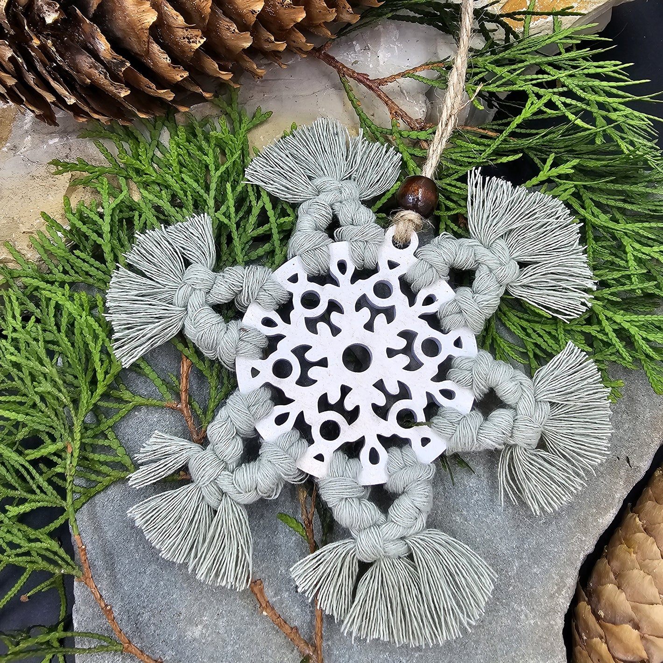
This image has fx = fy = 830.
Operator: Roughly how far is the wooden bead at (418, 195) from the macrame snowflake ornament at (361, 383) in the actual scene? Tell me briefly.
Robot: They're about 4.8 cm apart.
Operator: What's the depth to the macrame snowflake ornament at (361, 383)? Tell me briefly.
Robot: Its depth is about 19.9 cm.
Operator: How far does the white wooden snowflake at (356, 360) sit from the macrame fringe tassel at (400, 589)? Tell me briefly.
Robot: I'd say 5.6 cm.
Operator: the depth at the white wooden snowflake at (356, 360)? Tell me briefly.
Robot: Looks like 21.0 cm.
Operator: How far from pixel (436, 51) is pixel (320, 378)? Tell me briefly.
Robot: It's about 10.5 cm.
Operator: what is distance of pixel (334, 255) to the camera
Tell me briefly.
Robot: 20.3 cm, roughly.
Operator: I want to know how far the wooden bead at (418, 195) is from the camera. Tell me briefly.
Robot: I'd estimate 20.5 cm.
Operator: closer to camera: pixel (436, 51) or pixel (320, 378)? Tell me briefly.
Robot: Pixel (320, 378) sits closer.
